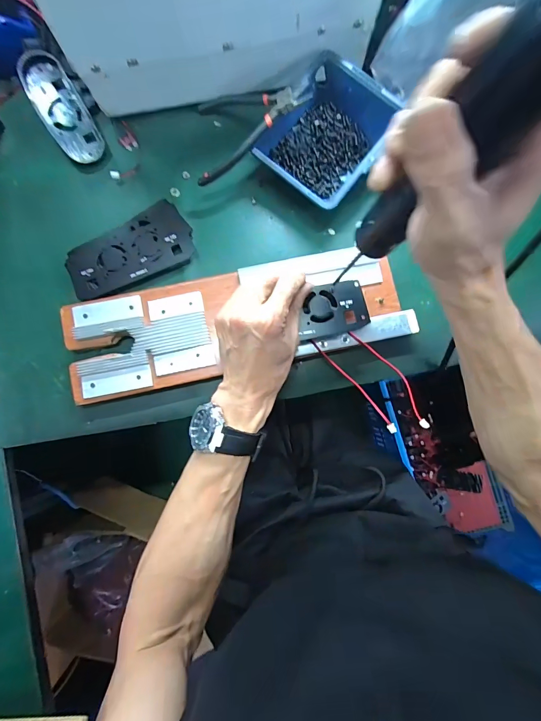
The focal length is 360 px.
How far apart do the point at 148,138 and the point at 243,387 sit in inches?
13.48

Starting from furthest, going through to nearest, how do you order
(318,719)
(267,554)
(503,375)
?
(267,554), (503,375), (318,719)

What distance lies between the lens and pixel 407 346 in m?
0.420

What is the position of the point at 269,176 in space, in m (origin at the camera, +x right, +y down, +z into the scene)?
(-0.001, -0.224, 0.442)

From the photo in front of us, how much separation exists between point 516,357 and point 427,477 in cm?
93.9

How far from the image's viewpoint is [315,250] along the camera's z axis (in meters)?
0.440

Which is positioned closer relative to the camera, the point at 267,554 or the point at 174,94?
the point at 174,94

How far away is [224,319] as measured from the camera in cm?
32.9

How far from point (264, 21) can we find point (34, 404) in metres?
0.468

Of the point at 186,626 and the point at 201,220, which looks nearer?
the point at 186,626

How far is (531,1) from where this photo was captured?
0.117 m

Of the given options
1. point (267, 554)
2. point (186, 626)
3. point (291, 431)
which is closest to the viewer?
point (186, 626)

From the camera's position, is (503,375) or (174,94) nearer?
(503,375)

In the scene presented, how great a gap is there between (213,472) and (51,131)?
432 mm

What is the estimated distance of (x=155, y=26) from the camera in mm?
353

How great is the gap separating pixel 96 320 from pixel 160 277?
0.087m

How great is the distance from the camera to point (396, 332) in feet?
1.330

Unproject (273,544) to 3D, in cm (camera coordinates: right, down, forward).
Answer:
(0.4, 23.5, 46.2)

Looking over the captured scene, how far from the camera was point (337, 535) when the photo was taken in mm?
449

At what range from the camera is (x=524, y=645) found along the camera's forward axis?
0.210 metres

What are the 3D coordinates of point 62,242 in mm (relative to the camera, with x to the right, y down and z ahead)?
(-250, -142, 436)

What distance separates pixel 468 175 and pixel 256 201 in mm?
320

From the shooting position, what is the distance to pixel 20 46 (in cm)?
41.8
